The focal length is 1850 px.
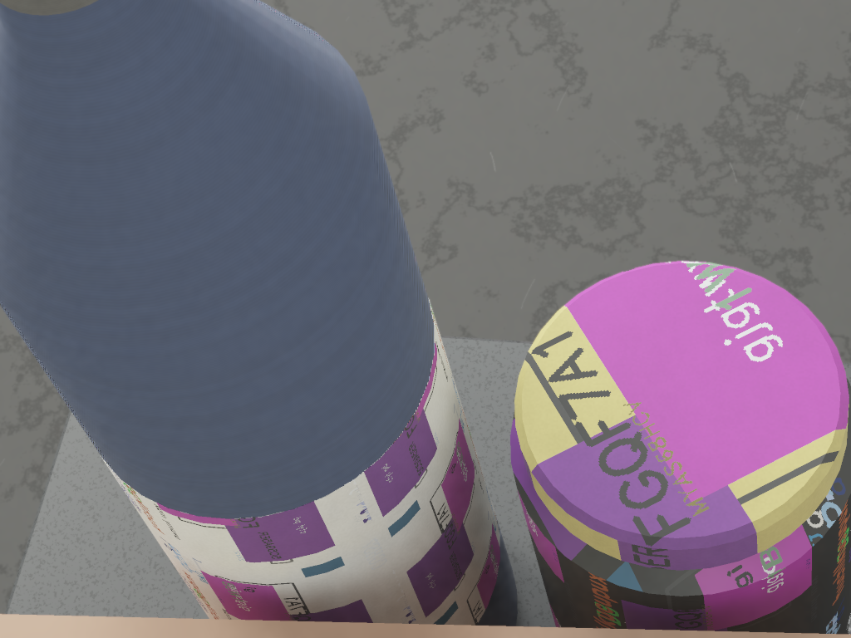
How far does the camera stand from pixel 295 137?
1.174 ft

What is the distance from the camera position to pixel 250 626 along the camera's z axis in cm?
44.8

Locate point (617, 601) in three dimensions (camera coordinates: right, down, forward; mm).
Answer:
(46, 68, 447)

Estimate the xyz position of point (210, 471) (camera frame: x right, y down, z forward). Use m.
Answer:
(-0.047, 0.033, 0.405)

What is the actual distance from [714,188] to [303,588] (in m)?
1.02

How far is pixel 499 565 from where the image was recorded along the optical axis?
0.53 meters

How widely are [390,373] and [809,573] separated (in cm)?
11.7

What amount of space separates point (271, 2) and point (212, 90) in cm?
129.7

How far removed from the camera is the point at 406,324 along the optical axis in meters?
0.41

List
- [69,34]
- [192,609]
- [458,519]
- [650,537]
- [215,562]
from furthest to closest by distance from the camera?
[192,609], [458,519], [215,562], [650,537], [69,34]

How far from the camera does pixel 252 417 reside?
38.8 cm

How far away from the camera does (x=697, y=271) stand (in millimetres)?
457

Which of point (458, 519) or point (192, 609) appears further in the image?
point (192, 609)

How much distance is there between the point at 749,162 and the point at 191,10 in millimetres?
1137

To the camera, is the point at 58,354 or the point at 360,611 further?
the point at 360,611

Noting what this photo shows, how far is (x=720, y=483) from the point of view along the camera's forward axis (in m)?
0.42

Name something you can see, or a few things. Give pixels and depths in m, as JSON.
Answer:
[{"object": "jar", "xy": [687, 456], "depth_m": 0.430}]

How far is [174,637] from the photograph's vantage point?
450 mm
